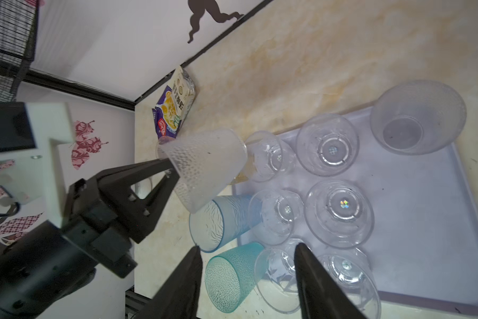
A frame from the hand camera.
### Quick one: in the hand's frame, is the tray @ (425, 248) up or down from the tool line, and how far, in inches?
5.3 inches down

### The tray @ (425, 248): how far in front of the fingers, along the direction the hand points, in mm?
98 millimetres

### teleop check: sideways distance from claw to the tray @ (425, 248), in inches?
9.7 inches right

